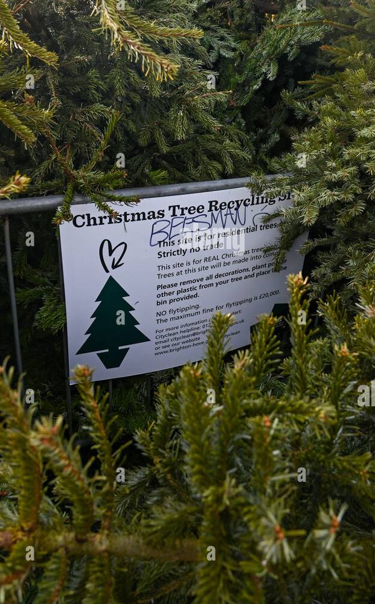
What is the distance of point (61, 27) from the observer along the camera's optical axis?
282 centimetres

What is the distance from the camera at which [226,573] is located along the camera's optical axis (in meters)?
1.05

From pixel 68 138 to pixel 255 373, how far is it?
191 cm

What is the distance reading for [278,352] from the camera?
4.64 feet

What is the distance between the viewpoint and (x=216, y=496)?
1072mm

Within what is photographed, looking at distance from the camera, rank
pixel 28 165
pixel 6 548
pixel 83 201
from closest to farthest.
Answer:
pixel 6 548
pixel 83 201
pixel 28 165

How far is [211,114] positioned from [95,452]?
2.10 meters

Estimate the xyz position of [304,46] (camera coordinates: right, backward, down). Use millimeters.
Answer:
(819, -3586, -1789)

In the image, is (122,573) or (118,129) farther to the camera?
(118,129)

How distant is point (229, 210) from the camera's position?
2.83m

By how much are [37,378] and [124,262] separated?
0.89m

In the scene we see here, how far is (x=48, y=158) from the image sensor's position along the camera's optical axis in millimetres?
2738

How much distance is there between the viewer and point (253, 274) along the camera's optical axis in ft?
10.1

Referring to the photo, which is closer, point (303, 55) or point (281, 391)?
point (281, 391)

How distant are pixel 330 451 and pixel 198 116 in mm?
2175

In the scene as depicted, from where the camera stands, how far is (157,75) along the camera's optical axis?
1468mm

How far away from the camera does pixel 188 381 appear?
1.16 meters

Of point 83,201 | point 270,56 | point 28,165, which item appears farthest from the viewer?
point 270,56

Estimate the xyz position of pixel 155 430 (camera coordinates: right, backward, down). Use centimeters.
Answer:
(-9, -150, 35)

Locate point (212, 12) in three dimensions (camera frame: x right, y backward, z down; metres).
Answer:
(0.18, -3.66, -2.06)

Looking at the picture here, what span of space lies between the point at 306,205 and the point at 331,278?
396mm

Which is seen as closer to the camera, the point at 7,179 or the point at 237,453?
the point at 237,453

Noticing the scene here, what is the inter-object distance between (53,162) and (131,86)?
64cm
